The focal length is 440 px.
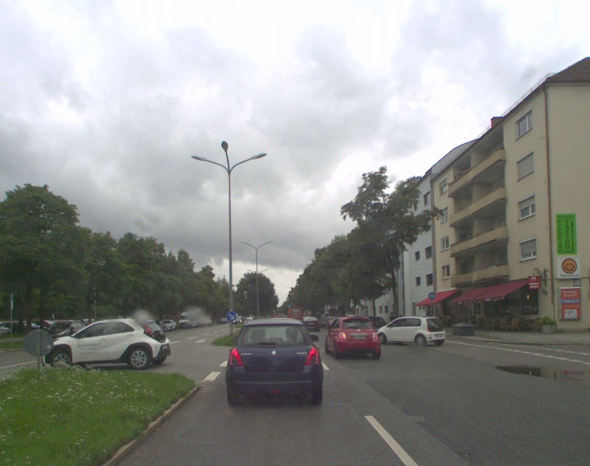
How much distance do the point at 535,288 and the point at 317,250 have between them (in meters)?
46.9

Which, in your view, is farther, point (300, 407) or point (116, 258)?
point (116, 258)

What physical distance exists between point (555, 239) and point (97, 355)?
2604 centimetres

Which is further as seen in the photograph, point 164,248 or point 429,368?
point 164,248

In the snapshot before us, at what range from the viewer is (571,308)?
1035 inches

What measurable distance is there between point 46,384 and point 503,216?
116 feet

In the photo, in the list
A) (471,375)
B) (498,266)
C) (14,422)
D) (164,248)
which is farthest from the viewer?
(164,248)

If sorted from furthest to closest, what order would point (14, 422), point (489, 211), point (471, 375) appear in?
1. point (489, 211)
2. point (471, 375)
3. point (14, 422)

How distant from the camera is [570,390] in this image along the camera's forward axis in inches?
343

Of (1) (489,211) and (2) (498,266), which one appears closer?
(2) (498,266)

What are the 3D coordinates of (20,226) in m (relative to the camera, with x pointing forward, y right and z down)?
(30.60, -19.15, -0.36)

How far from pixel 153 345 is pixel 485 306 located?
30084mm

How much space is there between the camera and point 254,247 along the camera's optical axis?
55002 mm

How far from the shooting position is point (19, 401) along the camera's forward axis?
6.32 metres

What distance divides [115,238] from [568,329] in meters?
36.0

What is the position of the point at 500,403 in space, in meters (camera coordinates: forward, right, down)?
(7.37, 3.51, 2.88)

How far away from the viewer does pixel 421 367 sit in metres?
12.7

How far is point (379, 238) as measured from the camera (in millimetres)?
31352

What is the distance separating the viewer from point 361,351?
14.3 metres

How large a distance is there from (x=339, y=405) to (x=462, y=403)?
7.26 feet

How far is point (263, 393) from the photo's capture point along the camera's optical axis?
681 cm

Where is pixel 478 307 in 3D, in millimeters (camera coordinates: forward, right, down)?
(36318, 14862, 6170)

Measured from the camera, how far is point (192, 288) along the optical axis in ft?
244
